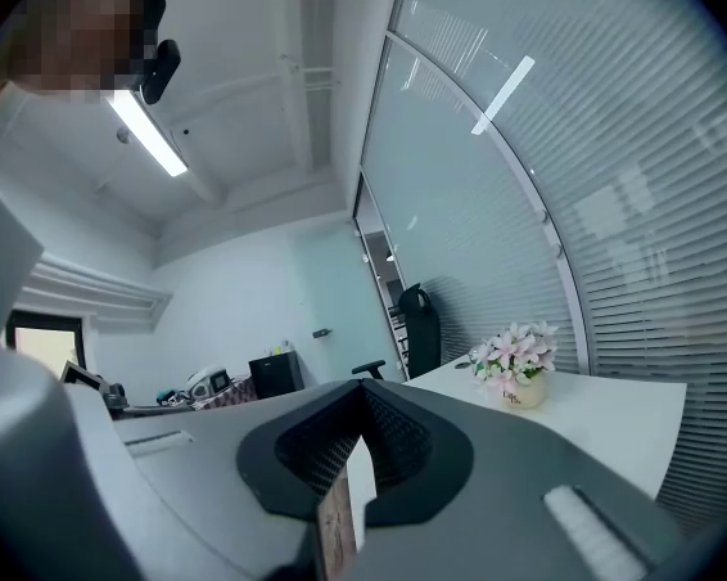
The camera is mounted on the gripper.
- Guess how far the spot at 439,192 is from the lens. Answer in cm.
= 78.2
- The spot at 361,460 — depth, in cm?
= 38.6
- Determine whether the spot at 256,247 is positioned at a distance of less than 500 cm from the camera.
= Yes.
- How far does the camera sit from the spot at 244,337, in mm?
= 2125
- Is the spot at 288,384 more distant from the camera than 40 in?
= Yes.
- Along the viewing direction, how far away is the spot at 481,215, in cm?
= 61.2
